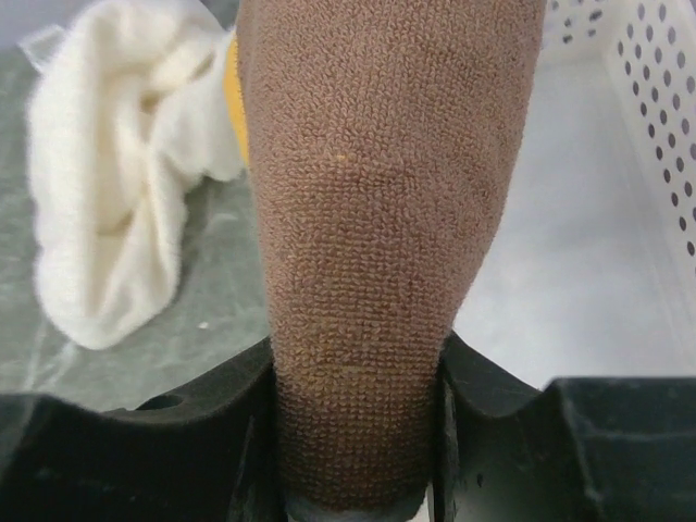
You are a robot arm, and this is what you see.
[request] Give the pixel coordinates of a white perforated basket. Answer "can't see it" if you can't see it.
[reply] <679, 196>
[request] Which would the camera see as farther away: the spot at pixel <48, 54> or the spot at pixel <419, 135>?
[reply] Between the spot at pixel <48, 54> and the spot at pixel <419, 135>, the more distant from the lens is the spot at pixel <48, 54>.
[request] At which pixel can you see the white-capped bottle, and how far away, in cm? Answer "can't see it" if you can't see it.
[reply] can't see it
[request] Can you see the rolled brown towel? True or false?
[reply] true
